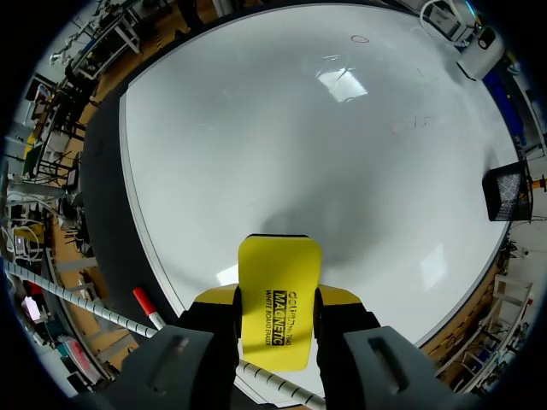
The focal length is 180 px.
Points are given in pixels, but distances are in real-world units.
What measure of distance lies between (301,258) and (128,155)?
9.55 inches

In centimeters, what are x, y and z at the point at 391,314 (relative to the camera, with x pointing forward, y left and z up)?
(13.9, -12.2, -11.3)

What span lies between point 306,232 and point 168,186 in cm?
14.4

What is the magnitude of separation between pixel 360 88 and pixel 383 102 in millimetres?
30

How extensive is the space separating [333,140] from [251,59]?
149 millimetres

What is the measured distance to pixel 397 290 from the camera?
0.14 m

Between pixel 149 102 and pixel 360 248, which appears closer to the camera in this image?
pixel 360 248

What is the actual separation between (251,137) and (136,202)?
15.3 centimetres

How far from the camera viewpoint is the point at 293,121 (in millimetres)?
156

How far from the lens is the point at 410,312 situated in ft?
0.45

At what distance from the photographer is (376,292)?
143 millimetres

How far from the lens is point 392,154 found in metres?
0.15

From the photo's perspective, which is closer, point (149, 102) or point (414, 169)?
point (414, 169)

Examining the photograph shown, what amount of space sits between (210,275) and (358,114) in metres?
0.22

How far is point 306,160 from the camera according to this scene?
0.15 m

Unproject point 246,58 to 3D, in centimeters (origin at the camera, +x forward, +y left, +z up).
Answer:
(16.5, 3.9, 18.9)

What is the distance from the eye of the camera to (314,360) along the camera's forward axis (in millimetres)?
142

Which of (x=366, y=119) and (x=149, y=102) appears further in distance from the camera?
(x=149, y=102)

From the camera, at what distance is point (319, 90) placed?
6.16 inches

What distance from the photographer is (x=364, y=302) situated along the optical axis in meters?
0.14

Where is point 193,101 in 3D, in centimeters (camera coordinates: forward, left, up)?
(16.6, 9.8, 12.6)
